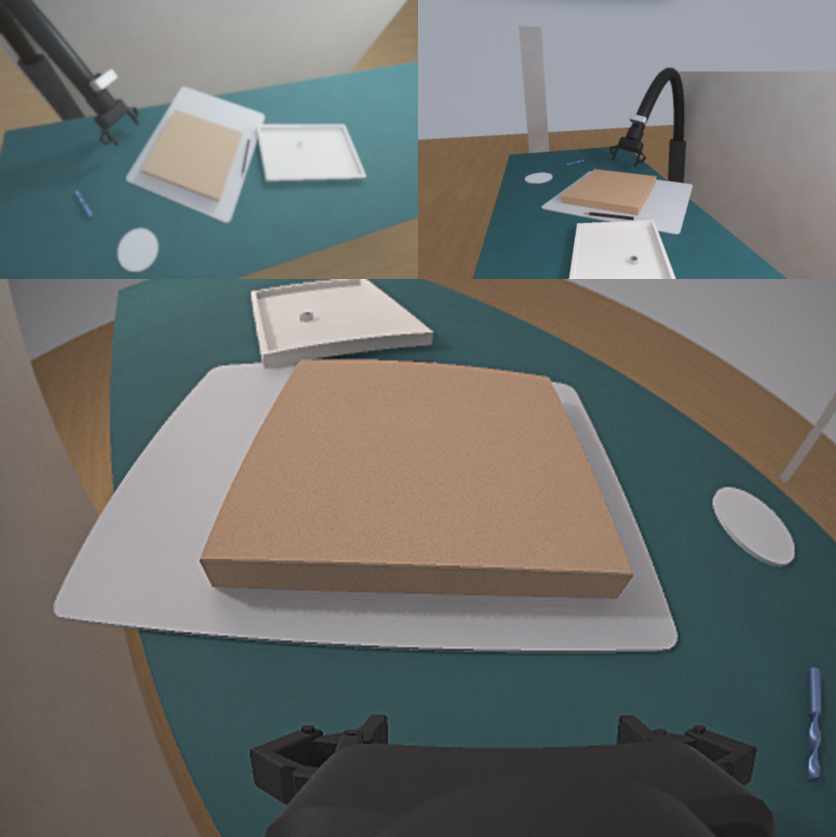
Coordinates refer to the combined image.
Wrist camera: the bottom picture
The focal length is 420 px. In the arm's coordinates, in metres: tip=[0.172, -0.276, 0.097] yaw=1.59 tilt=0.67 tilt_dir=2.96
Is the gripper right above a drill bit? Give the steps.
Drill bit: at (813, 727)
Going straight down, the gripper lands at: (487, 754)
Offset right in the picture ≈ 0.209 m
Offset up in the picture ≈ 0.005 m
Picture right, in the arm's axes = (cos(yaw), sin(yaw)) = (cos(1.59), sin(1.59)) = (-0.019, 1.000)
Picture up, in the arm's axes = (-sin(yaw), cos(yaw)) = (-1.000, -0.019)
Move = offset right × picture right + offset up × picture up = 0.209 × (-0.019, 1.000) + 0.005 × (-1.000, -0.019) = (-0.009, 0.209) m
Goal = tip + move = (0.172, -0.276) + (-0.009, 0.209) = (0.163, -0.067) m
Length of the move = √((-0.009)² + 0.209²) = 0.209 m
Lined up (within 0.02 m)? 0.209 ≥ 0.02, so no
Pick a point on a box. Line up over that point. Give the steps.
Box: at (417, 489)
Going straight down, the gripper lands at: (487, 754)
Offset right in the picture ≈ -0.045 m
Offset up in the picture ≈ 0.134 m
Picture right, in the arm's axes = (cos(yaw), sin(yaw)) = (cos(1.59), sin(1.59)) = (-0.019, 1.000)
Picture up, in the arm's axes = (-sin(yaw), cos(yaw)) = (-1.000, -0.019)
Move = offset right × picture right + offset up × picture up = -0.045 × (-0.019, 1.000) + 0.134 × (-1.000, -0.019) = (-0.133, -0.048) m
Goal = tip + move = (0.172, -0.276) + (-0.133, -0.048) = (0.039, -0.324) m
Length of the move = √((-0.133)² + (-0.048)²) = 0.141 m
Lined up before the move (within 0.02 m)? 0.141 ≥ 0.02, so no
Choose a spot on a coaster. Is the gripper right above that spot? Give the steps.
Coaster: at (753, 526)
Going straight down, the gripper lands at: (487, 754)
Offset right in the picture ≈ 0.235 m
Offset up in the picture ≈ 0.188 m
Picture right, in the arm's axes = (cos(yaw), sin(yaw)) = (cos(1.59), sin(1.59)) = (-0.019, 1.000)
Picture up, in the arm's axes = (-sin(yaw), cos(yaw)) = (-1.000, -0.019)
Move = offset right × picture right + offset up × picture up = 0.235 × (-0.019, 1.000) + 0.188 × (-1.000, -0.019) = (-0.192, 0.231) m
Goal = tip + move = (0.172, -0.276) + (-0.192, 0.231) = (-0.020, -0.045) m
Length of the move = √((-0.192)² + 0.231²) = 0.300 m
Lined up (within 0.02 m)? 0.300 ≥ 0.02, so no
